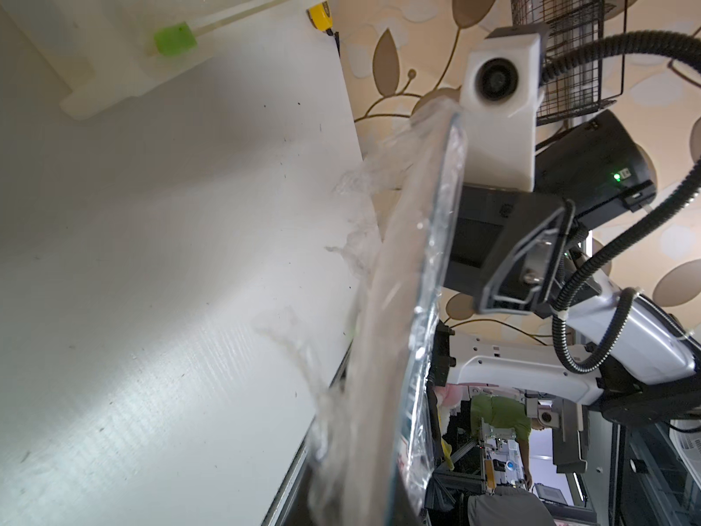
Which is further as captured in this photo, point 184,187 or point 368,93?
point 368,93

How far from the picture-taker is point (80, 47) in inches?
5.47

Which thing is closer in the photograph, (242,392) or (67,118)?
(67,118)

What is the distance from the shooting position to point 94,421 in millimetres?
168

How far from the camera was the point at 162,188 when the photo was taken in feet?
0.72

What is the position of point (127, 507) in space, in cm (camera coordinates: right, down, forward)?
(-13.4, 13.8, 17.8)

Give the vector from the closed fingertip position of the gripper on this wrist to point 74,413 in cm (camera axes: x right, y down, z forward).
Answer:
(-15.1, 2.6, 6.5)

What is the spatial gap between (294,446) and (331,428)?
0.846 feet

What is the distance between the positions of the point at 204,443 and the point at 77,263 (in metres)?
0.15

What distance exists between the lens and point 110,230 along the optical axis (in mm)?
185

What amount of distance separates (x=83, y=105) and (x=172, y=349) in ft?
0.49

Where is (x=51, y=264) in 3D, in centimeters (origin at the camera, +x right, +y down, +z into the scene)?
(-16.0, 0.1, 15.8)

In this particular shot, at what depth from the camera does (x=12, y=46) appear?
153mm

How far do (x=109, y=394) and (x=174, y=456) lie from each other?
65mm

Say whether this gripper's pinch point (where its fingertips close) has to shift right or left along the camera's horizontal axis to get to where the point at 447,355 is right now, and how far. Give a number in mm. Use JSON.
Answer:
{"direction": "right", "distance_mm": 143}

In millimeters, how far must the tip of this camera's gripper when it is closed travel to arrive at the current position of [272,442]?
244

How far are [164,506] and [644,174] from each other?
39.9 cm

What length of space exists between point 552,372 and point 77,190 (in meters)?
0.53

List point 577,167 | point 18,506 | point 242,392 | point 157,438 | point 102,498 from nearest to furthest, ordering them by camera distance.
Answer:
1. point 18,506
2. point 102,498
3. point 157,438
4. point 577,167
5. point 242,392

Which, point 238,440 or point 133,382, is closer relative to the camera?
point 133,382

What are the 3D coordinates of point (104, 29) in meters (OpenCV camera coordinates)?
(-0.108, -0.096, 0.129)

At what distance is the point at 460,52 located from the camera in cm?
55.7

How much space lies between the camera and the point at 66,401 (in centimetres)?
15.8

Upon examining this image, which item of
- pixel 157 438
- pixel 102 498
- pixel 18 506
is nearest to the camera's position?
pixel 18 506

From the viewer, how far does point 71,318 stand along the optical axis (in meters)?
0.16

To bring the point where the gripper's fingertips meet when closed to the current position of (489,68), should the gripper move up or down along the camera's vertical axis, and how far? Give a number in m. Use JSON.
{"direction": "up", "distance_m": 0.146}

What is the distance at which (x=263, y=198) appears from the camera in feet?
1.05
